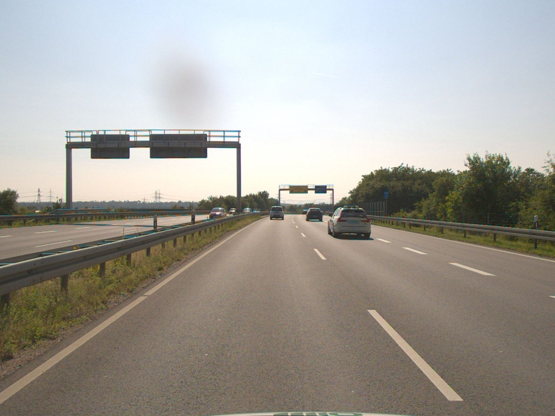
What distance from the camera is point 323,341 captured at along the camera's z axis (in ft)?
21.1

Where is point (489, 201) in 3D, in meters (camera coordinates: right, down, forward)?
(12.53, -0.38, 32.89)

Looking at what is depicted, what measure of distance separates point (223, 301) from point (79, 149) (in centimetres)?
4558

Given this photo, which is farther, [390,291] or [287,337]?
[390,291]

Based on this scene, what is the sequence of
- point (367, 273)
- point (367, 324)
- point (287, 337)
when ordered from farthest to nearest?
point (367, 273) → point (367, 324) → point (287, 337)

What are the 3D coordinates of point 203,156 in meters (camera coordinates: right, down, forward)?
(-6.80, -4.51, 51.56)

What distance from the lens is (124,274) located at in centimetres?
1148

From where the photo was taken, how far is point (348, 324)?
744 cm

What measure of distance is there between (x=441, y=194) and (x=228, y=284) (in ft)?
113

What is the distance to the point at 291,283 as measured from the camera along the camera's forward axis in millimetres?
11435

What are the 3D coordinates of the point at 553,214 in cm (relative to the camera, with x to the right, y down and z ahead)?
(1128, 25, 2265)

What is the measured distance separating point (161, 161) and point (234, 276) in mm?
40351

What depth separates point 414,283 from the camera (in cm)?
1164

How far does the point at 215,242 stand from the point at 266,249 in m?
4.48

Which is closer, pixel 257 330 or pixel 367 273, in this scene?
pixel 257 330

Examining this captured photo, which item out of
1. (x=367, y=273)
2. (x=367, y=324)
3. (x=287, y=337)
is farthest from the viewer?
(x=367, y=273)

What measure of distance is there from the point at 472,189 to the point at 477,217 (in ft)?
5.72

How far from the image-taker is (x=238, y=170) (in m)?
50.9

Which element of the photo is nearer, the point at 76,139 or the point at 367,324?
the point at 367,324

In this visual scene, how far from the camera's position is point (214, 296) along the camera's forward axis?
9553mm

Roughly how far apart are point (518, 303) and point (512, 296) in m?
0.89

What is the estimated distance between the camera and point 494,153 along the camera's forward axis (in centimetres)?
3248

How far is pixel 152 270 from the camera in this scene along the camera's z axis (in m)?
12.5
